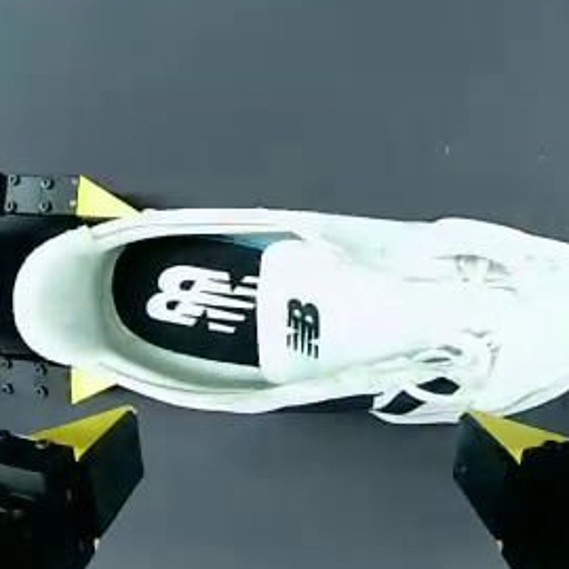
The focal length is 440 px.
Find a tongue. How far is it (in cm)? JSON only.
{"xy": [336, 315], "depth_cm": 15.8}
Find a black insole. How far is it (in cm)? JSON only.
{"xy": [186, 289], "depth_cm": 20.5}
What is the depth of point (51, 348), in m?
0.138
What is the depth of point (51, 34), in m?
0.255
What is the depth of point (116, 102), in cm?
25.2
